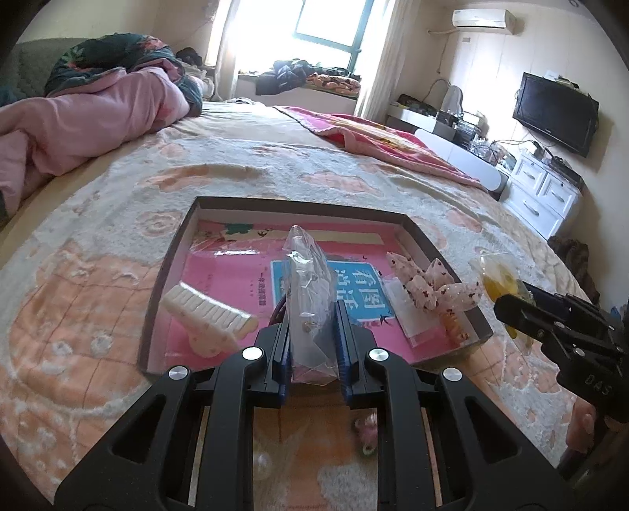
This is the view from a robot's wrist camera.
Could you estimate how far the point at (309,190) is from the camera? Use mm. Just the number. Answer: 423
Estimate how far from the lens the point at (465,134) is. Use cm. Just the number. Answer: 180.9
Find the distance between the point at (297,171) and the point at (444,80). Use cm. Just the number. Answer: 288.3
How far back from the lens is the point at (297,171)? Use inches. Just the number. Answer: 18.8
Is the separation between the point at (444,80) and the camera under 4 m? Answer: Yes.
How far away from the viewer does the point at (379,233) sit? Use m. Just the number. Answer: 0.349
